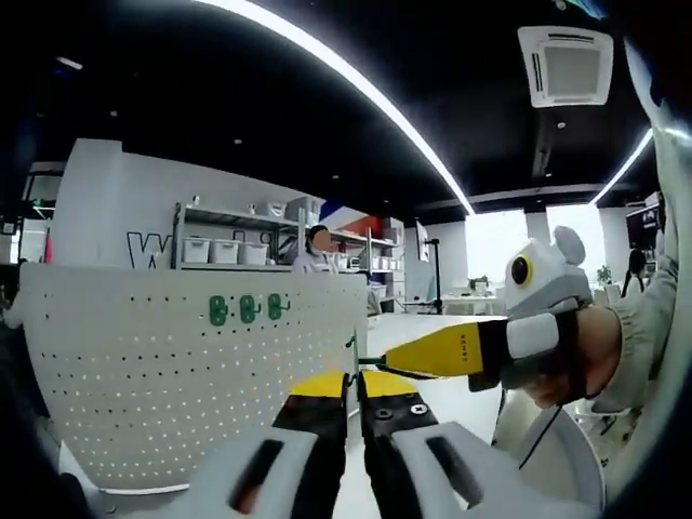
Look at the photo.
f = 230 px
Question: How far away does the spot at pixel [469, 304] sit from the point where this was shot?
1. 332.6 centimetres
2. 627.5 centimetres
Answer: 1. 332.6 centimetres

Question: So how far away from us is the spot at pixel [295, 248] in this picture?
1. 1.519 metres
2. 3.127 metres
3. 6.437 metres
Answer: 2. 3.127 metres

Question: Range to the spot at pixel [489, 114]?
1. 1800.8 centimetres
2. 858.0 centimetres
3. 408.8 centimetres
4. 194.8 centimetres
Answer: 4. 194.8 centimetres

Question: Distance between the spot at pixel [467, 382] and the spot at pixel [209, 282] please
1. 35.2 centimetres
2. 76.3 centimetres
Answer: 2. 76.3 centimetres

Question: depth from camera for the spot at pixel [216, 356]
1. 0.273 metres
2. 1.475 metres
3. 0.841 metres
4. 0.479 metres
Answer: 1. 0.273 metres

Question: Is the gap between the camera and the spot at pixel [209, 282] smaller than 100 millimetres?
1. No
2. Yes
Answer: 1. No

